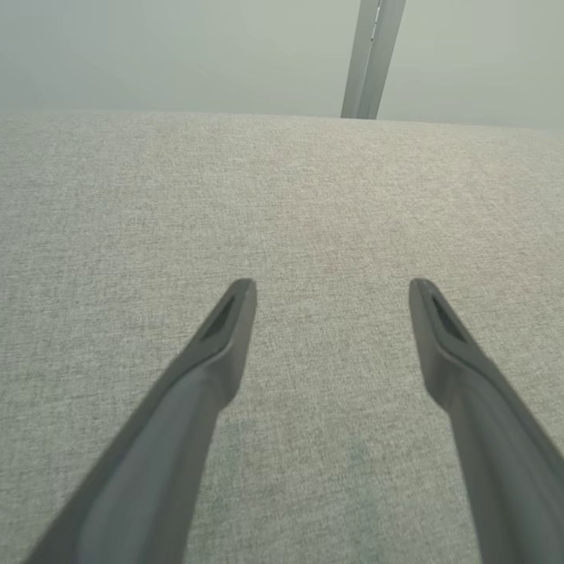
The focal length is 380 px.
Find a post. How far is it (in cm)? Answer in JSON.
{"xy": [372, 55], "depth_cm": 64.4}
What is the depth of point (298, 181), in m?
0.266
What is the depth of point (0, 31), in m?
0.482
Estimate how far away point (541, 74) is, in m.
0.747
